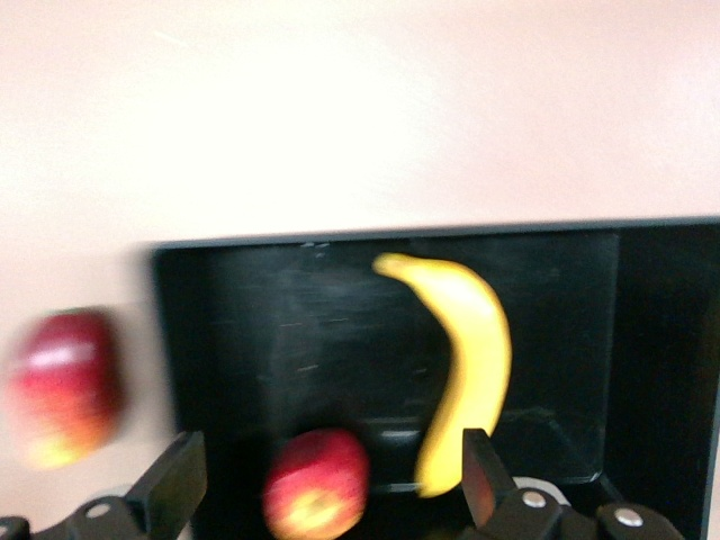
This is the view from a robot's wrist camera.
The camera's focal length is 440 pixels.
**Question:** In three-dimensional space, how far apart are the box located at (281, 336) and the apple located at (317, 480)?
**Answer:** Around 11.0 cm.

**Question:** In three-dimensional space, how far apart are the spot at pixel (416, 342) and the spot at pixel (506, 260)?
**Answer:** Around 9.5 cm.

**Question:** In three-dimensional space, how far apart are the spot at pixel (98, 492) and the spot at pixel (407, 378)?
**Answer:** Around 29.1 cm.

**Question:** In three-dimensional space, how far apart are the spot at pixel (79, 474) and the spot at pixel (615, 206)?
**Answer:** Around 49.4 cm.

